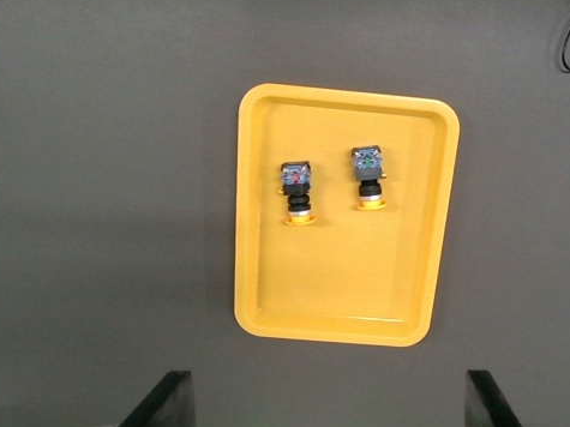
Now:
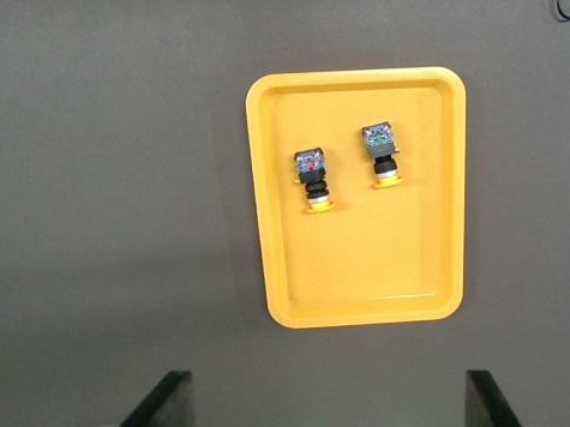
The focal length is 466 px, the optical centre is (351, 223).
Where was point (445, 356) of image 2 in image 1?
[405, 383]
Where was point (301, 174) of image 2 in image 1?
[285, 186]
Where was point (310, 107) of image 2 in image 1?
[303, 120]
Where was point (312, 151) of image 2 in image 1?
[299, 164]
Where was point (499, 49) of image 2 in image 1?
[499, 91]
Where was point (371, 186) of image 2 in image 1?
[353, 207]
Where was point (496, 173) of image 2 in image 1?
[479, 211]
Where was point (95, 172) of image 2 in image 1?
[79, 153]
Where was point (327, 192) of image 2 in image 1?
[308, 207]
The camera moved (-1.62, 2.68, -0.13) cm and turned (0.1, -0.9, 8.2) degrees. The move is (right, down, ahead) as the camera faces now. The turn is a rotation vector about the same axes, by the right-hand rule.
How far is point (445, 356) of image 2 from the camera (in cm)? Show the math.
Match in image 1: (405, 383)
Lens distortion: small
With the camera's turn undone = (405, 383) rotated by (-0.1, 0.9, -8.2) degrees = (435, 374)
Shift in y = 374 - 356 = 18 px
Pixels from centre = 374 - 223 = 151 px
Depth = (focal length × move down - pixels from centre × move ahead) / shift = (466 × 2.68 - 151 × (-0.13)) / 18 = (1248.88 - (-19.63)) / 18 = 1268.51 / 18 = 70.5 cm
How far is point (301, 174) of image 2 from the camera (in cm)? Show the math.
Match in image 1: (285, 186)
Lens distortion: small
With the camera's turn undone = (285, 186) rotated by (-0.1, 0.9, -8.2) degrees = (288, 196)
Shift in y = 196 - 174 = 22 px
Pixels from centre = 196 - 223 = -27 px
Depth = (focal length × move down - pixels from centre × move ahead) / shift = (466 × 2.68 - (-27) × (-0.13)) / 22 = (1248.88 - 3.51) / 22 = 1245.37 / 22 = 56.6 cm
